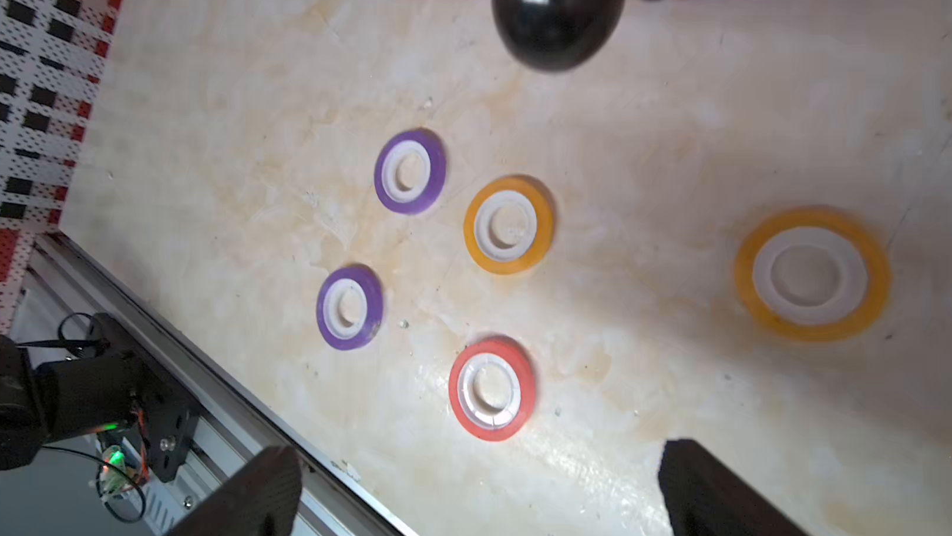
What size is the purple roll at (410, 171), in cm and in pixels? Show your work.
Real span ≈ 5.8 cm
Edge pixels: (410, 130), (410, 214)
Span in pixels = 214 - 130 = 84 px
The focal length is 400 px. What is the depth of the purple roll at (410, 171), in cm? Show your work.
Distance from the camera = focal length × real span / span in pixels = 400 × 5.8 / 84 = 27.6 cm
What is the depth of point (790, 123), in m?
0.19
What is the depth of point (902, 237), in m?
0.17
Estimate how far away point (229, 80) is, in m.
0.40
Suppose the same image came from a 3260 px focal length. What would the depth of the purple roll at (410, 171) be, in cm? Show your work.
Distance from the camera = focal length × real span / span in pixels = 3260 × 5.8 / 84 = 225.1 cm
